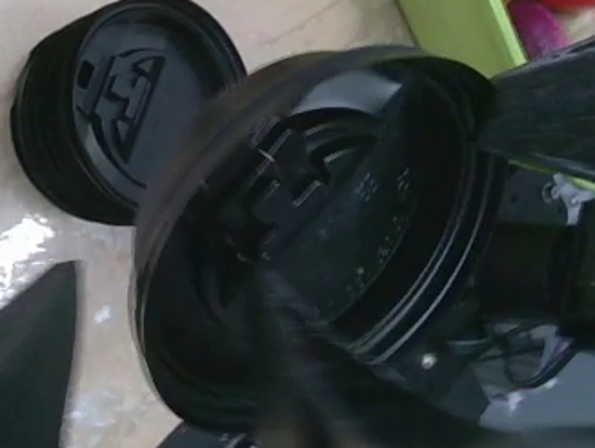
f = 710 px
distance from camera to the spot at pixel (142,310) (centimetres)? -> The depth is 12.7 centimetres.
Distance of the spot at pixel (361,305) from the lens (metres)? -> I'd say 0.175 metres.
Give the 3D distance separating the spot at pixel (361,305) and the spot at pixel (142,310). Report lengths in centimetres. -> I'd say 6.4 centimetres.
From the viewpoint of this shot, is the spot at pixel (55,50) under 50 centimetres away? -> Yes.
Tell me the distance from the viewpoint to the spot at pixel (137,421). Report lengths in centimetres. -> Roughly 34.1 centimetres from the viewpoint.
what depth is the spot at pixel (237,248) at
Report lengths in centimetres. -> Approximately 14.1 centimetres.
